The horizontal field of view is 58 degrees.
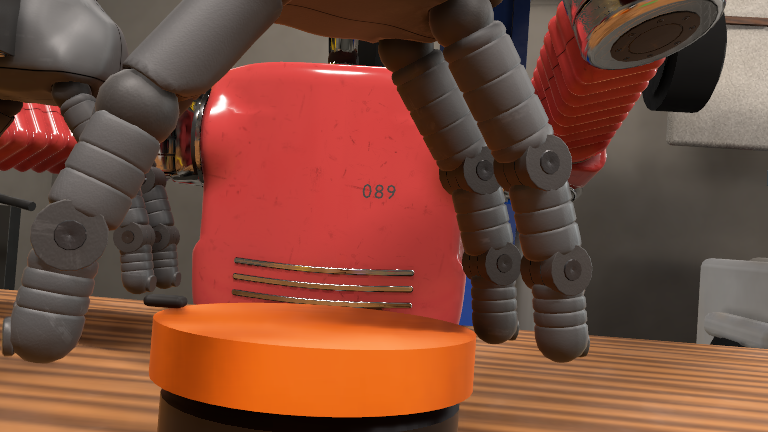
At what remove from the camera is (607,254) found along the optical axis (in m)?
5.257

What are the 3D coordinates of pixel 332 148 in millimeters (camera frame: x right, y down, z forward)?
(-58, -76, 780)

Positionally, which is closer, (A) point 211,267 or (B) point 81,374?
(B) point 81,374

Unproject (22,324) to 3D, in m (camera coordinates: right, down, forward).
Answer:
(-0.079, 0.024, 0.152)

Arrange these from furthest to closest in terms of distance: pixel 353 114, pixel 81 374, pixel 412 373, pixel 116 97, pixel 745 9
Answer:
1. pixel 745 9
2. pixel 353 114
3. pixel 81 374
4. pixel 412 373
5. pixel 116 97

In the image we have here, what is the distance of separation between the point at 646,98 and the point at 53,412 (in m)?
3.628

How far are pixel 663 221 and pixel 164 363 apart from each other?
5.486 metres

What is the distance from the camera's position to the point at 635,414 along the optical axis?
349mm

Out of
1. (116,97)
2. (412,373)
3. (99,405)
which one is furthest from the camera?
(99,405)

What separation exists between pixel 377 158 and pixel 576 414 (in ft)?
1.581

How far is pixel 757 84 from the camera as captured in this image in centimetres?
475.0

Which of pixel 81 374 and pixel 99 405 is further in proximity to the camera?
pixel 81 374

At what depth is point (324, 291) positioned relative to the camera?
2.541 ft

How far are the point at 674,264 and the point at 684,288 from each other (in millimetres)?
194

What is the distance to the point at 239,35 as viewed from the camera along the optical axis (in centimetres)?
17.2

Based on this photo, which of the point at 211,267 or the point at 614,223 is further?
the point at 614,223

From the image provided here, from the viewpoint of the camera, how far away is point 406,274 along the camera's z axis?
0.783 metres

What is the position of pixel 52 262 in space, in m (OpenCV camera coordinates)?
(-0.073, 0.010, 0.153)

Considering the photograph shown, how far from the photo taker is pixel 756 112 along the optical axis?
15.566ft

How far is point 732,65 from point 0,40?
205.10 inches

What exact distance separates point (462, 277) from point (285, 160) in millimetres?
244

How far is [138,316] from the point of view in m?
0.572

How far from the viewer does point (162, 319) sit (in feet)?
0.713
